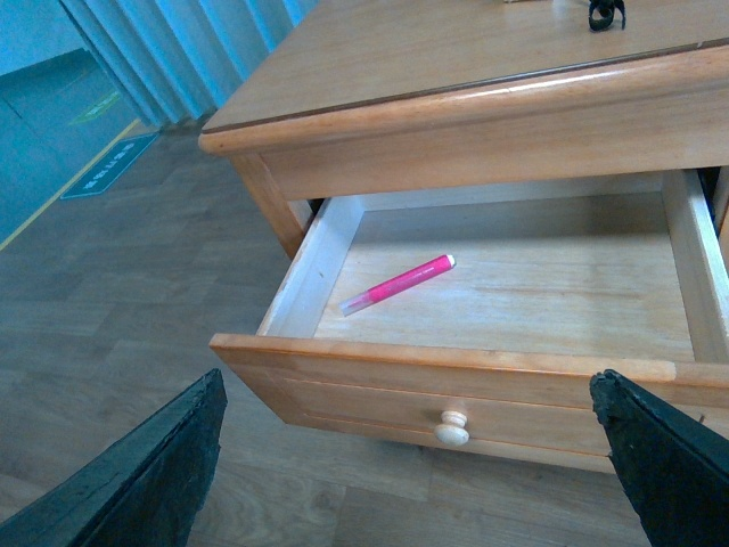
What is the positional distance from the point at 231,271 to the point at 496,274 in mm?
842

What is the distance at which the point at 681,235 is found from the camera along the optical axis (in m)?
0.382

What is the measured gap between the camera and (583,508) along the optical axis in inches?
21.75

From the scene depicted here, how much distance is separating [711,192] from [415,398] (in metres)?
0.298

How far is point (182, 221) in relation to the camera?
4.671 feet

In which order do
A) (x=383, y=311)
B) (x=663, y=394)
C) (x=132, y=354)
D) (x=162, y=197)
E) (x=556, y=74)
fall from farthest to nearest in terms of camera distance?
(x=162, y=197) → (x=132, y=354) → (x=383, y=311) → (x=556, y=74) → (x=663, y=394)

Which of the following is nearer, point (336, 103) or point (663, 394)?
point (663, 394)

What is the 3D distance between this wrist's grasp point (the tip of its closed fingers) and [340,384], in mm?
259

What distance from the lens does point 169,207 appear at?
152.1 centimetres

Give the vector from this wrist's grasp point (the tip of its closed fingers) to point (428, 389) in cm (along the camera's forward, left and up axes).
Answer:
(21.5, -3.6, -5.4)

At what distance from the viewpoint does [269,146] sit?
415 mm

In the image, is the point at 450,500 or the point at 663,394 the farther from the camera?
the point at 450,500

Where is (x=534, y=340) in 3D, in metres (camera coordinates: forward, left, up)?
(0.401, -0.150, -0.054)

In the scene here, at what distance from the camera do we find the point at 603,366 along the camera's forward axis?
0.255 m

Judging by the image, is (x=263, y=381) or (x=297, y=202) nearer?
(x=263, y=381)

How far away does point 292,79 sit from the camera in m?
0.451

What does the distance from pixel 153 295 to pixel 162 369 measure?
28.5 cm

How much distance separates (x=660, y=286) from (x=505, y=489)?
0.349m

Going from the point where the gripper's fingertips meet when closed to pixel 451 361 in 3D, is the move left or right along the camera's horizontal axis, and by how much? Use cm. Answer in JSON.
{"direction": "right", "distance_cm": 4.6}

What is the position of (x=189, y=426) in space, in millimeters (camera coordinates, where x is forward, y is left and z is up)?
(81, 32, -27)

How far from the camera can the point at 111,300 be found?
125.1cm

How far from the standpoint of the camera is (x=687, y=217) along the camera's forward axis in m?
0.371

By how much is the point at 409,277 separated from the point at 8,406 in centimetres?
112.2

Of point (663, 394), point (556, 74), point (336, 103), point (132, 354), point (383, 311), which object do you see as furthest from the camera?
point (132, 354)

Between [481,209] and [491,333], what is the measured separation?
172 mm

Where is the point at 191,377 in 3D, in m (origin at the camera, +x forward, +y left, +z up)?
(0.948, 0.364, -0.207)

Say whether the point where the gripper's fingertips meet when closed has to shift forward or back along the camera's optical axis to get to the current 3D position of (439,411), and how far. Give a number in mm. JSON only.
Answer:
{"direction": "forward", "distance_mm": 237}
